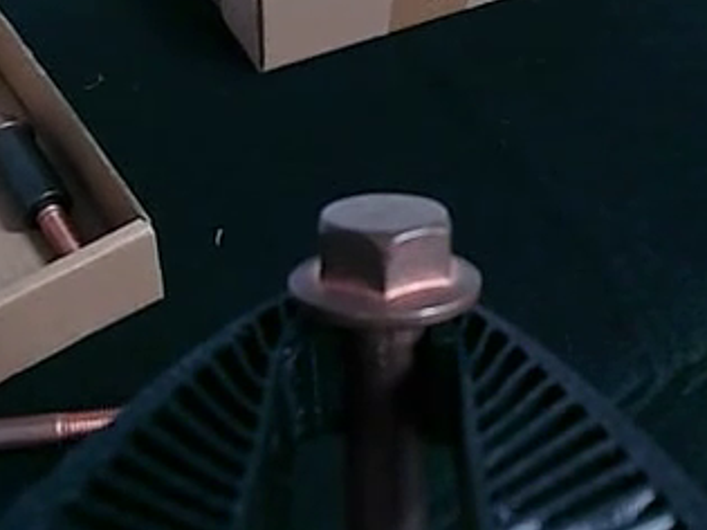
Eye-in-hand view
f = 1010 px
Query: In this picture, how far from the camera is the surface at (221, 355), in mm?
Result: 114mm
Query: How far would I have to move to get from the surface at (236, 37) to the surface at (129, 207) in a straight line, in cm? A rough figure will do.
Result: 11cm
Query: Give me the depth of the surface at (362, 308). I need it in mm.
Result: 118mm
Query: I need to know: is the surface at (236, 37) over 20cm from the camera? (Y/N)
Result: Y
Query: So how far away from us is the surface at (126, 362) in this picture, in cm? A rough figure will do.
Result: 33cm
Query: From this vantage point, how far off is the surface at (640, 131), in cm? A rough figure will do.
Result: 40cm
